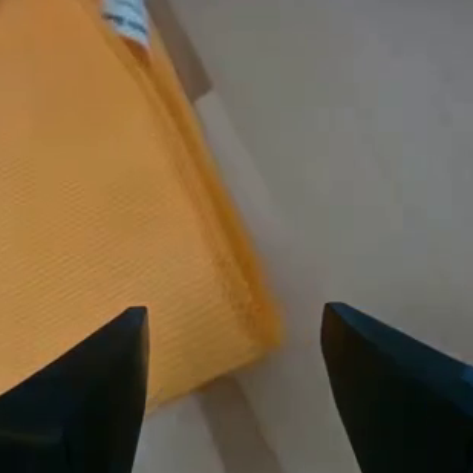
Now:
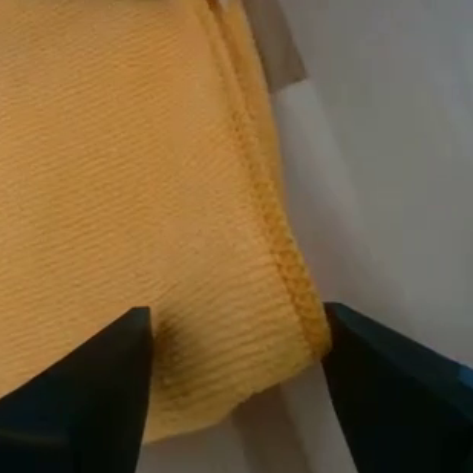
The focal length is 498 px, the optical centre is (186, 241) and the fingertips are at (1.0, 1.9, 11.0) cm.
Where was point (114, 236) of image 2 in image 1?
[82, 256]
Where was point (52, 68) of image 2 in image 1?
[21, 124]
